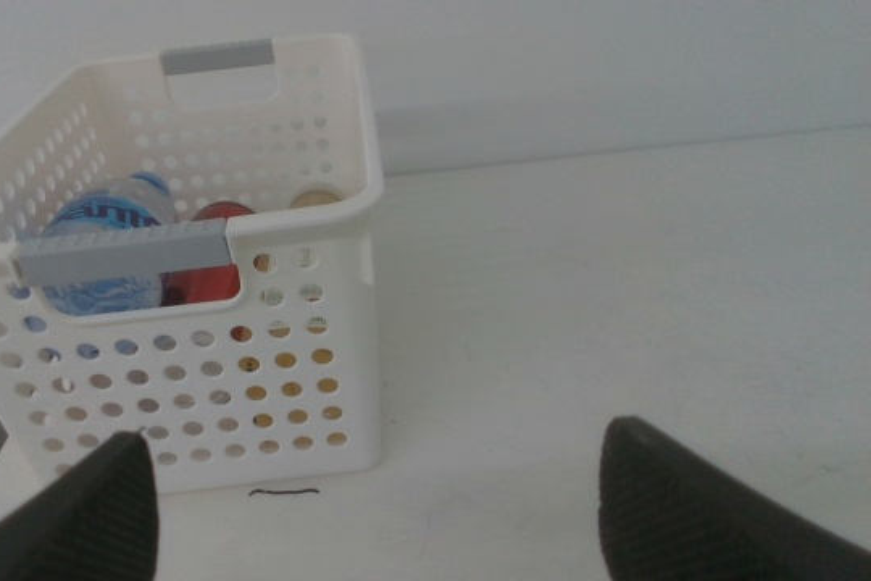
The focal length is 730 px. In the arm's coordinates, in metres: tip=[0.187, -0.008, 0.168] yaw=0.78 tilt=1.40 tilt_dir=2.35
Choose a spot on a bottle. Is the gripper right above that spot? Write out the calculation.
Bottle: pixel (126, 202)
Spot straight below the gripper: below the image
Error right in the image ~ -0.120 m
Error up in the image ~ 0.252 m
Image right, in the arm's axes = (cos(yaw), sin(yaw)) = (cos(0.78), sin(0.78)) = (0.711, 0.703)
Image up, in the arm's axes = (-sin(yaw), cos(yaw)) = (-0.703, 0.711)
Move = error right * image right + error up * image up = -0.120 * (0.711, 0.703) + 0.252 * (-0.703, 0.711) = (-0.262, 0.095) m
Goal = tip + move = (0.187, -0.008) + (-0.262, 0.095) = (-0.075, 0.087) m
Distance to move = sqrt((-0.262)**2 + 0.095**2) = 0.279 m
Lined up (within 0.02 m)? 0.279 >= 0.02, so no
